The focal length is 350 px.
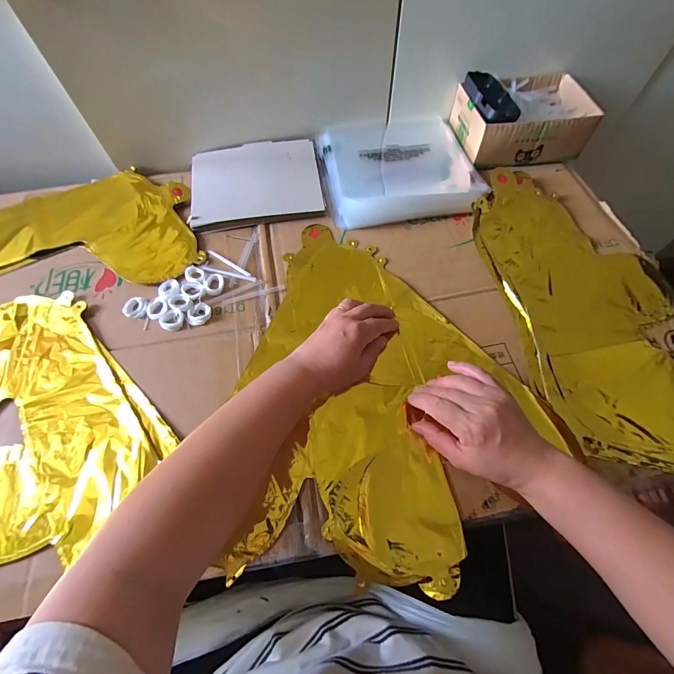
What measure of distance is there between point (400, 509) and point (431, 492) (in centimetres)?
3.6

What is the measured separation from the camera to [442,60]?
2.117ft

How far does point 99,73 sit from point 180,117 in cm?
11.2

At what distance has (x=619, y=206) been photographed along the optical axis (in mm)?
1448

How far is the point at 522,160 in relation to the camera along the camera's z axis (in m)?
0.566

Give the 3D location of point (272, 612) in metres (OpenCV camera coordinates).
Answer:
(-0.079, 0.335, 0.422)

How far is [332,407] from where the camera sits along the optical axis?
384 mm

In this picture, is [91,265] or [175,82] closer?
[91,265]

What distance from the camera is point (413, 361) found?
0.412 meters

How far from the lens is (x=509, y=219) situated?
1.652ft

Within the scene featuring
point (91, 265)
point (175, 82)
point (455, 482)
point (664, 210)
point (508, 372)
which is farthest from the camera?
point (664, 210)

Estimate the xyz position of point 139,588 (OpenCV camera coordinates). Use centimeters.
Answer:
(-10.8, 13.7, 19.0)

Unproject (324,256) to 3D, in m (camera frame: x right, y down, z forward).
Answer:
(-0.017, -0.111, 0.482)

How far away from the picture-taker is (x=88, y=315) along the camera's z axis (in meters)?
0.447

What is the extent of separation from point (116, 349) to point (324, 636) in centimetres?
39.3

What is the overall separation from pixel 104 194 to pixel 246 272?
11.89 inches

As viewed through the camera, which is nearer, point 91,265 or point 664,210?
point 91,265

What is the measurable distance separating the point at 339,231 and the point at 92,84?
0.405m

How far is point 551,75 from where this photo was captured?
590 mm

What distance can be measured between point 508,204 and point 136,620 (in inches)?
23.57

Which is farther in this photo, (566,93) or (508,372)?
(566,93)

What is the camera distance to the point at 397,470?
0.352 meters

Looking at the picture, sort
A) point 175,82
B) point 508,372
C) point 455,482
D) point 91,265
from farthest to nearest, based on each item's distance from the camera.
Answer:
point 175,82
point 91,265
point 508,372
point 455,482
